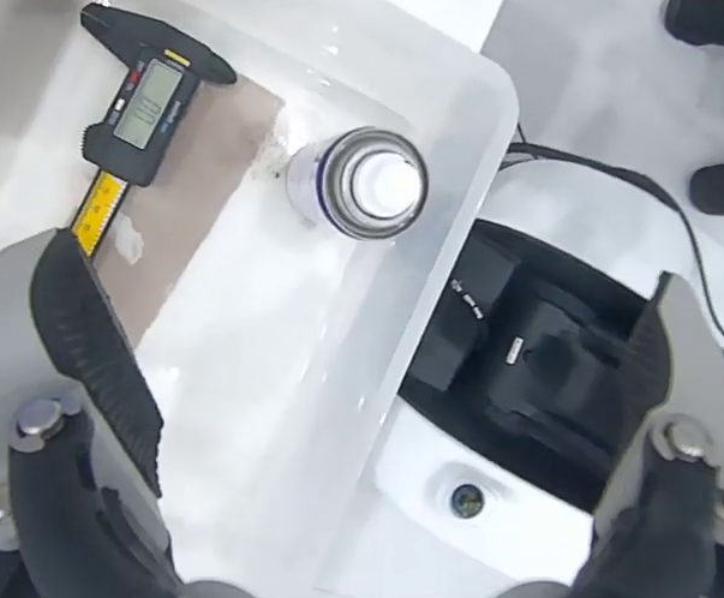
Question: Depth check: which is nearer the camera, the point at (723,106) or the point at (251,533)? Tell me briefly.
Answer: The point at (251,533) is closest.

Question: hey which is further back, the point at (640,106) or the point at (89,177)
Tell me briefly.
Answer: It would be the point at (640,106).

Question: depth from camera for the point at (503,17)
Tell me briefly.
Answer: The depth is 40.8in.

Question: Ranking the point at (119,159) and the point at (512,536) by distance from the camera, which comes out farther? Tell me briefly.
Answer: The point at (512,536) is the more distant one.

